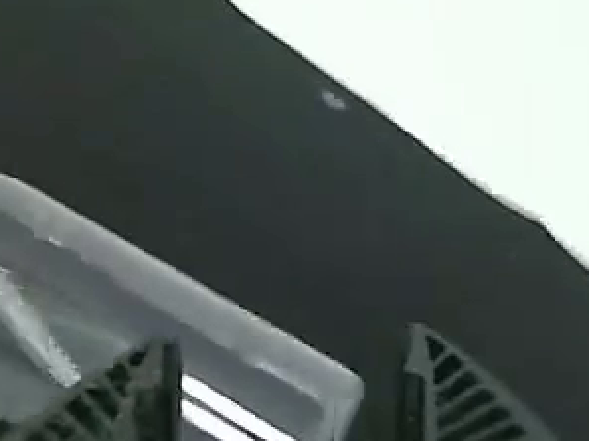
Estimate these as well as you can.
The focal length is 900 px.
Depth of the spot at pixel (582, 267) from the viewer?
The depth is 0.38 meters.

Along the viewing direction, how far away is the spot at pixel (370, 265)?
About 0.30 meters from the camera.

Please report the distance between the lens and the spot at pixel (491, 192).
0.42 meters, roughly.

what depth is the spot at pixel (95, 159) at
The camera is 0.28 meters from the spot at pixel (95, 159).

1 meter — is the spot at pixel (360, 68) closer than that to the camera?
yes

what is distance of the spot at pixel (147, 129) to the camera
Depth: 0.31 meters.

